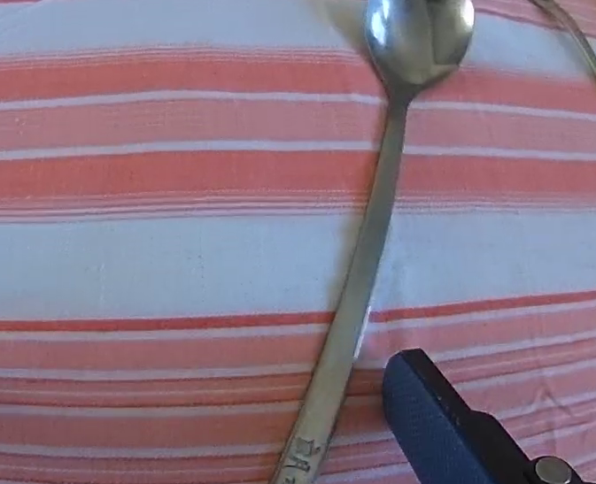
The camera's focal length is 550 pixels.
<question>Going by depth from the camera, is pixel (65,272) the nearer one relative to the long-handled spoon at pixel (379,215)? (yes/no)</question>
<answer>yes</answer>
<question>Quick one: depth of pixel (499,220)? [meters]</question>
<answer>0.146 m</answer>
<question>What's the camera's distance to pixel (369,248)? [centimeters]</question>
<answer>13.3 cm</answer>
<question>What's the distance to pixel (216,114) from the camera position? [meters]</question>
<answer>0.140 m</answer>
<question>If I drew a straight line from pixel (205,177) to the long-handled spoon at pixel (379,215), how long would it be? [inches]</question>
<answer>1.7 in</answer>
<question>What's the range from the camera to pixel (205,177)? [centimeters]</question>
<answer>13.1 cm</answer>
